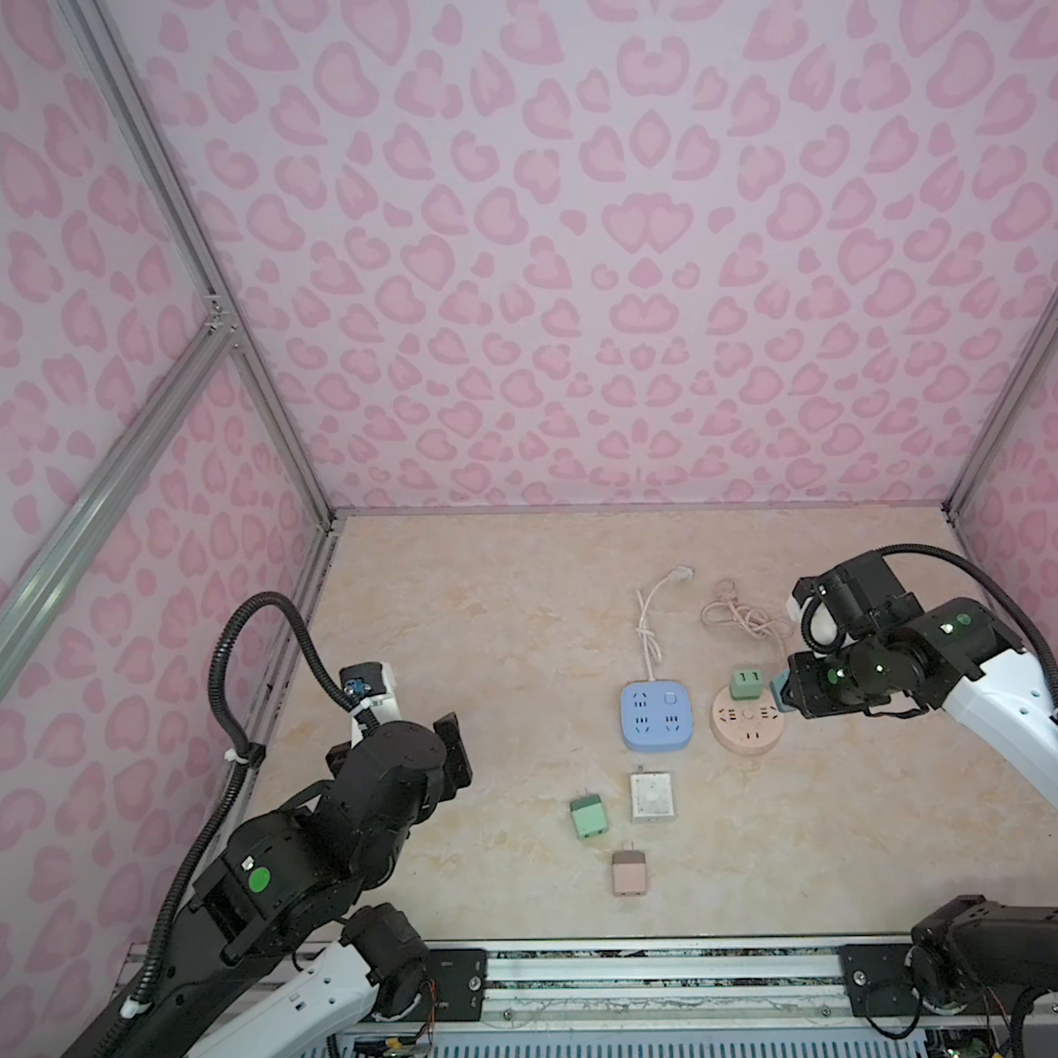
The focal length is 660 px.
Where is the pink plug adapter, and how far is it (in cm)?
(628, 869), 81.8 cm
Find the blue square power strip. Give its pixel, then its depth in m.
(657, 715), 0.933 m
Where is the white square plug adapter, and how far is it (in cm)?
(652, 791), 86.7 cm
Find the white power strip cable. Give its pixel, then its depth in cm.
(683, 574), 111.2 cm
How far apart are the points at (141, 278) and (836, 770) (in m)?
1.090
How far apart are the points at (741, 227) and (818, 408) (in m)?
0.336
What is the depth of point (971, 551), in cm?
121.9
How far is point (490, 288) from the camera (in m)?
0.948
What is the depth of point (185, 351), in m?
0.876
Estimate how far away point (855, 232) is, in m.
0.897
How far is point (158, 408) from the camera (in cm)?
80.1
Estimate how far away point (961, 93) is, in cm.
77.6
